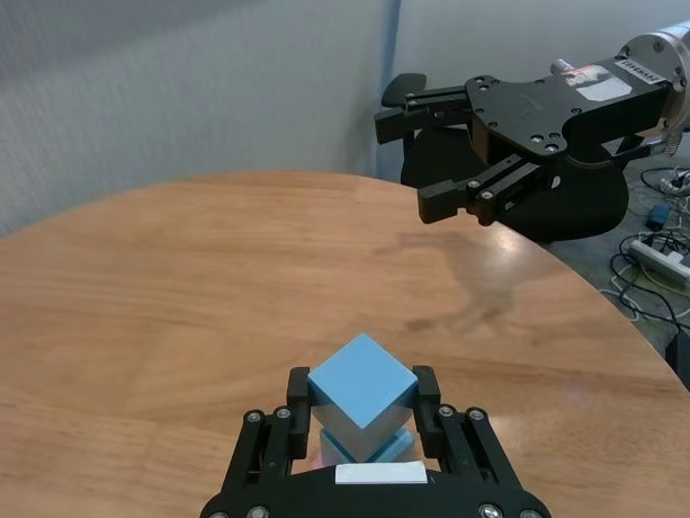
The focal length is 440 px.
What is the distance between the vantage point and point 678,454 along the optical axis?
0.24m

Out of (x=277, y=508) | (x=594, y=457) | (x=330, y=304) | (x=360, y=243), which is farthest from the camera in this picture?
(x=360, y=243)

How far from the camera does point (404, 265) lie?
364 mm

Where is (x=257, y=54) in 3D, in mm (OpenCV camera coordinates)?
(-144, -335, 720)

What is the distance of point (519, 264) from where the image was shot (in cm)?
36.2

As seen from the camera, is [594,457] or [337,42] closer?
[594,457]

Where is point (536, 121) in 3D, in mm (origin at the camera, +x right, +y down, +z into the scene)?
(100, -72, 233)

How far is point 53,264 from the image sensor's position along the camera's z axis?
37.8 cm

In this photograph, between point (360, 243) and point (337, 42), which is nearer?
point (360, 243)

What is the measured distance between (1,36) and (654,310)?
65.50 inches

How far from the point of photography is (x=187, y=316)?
32.6cm

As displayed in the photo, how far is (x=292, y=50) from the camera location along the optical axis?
81.3cm

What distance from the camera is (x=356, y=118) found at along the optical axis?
3.909 ft

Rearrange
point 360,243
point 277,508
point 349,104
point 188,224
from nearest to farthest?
point 277,508, point 360,243, point 188,224, point 349,104

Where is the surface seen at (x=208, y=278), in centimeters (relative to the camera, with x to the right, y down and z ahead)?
(-11.1, 1.6, 35.8)

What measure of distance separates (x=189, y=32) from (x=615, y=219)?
913mm

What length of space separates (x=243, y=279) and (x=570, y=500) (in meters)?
0.26

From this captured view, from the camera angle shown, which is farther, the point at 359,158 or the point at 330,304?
the point at 359,158

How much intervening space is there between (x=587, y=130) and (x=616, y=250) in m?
1.59

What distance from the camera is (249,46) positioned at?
0.70m

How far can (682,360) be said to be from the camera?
47.85 inches

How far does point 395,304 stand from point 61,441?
231 mm

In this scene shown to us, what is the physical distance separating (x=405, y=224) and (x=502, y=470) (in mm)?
302
